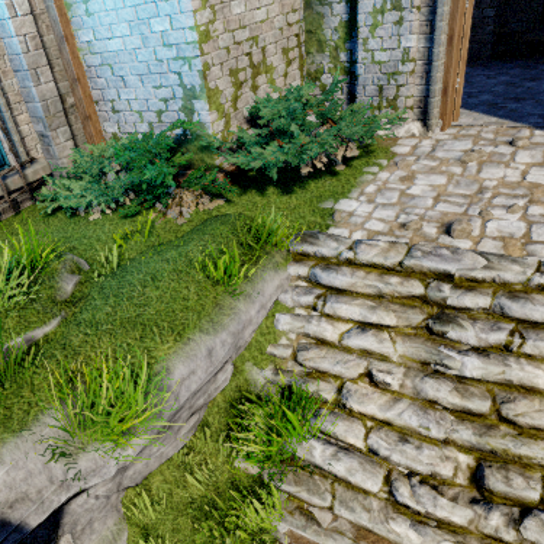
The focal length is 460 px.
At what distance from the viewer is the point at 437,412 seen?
5.18 meters

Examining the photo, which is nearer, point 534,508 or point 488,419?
point 534,508

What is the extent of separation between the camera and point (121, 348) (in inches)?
179

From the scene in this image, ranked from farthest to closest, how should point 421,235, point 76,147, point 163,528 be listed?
point 76,147 → point 421,235 → point 163,528

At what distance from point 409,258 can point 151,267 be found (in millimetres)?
3191

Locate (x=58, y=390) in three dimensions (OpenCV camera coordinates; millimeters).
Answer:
(-1998, 1114, 4048)

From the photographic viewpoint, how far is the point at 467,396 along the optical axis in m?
5.08

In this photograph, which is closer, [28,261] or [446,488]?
[446,488]

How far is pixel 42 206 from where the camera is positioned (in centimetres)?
779

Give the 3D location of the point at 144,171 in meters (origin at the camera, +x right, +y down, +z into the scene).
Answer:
(-1.90, -1.46, 6.68)

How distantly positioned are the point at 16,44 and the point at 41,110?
100 cm

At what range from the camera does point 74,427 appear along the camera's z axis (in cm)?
379

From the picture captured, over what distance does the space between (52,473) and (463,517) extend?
3.84 metres

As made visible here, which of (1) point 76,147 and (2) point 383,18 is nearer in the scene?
(2) point 383,18

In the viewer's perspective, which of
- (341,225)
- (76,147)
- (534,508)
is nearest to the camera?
(534,508)

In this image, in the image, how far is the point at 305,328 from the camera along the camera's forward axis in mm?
5943

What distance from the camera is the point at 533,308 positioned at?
5277mm

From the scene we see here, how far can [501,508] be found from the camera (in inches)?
181

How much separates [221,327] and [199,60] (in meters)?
4.13

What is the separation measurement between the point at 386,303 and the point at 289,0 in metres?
5.79

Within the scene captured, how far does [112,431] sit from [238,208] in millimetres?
4227

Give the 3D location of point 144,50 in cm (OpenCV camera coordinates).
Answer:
(-204, -347, 725)

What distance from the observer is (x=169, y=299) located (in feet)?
17.1
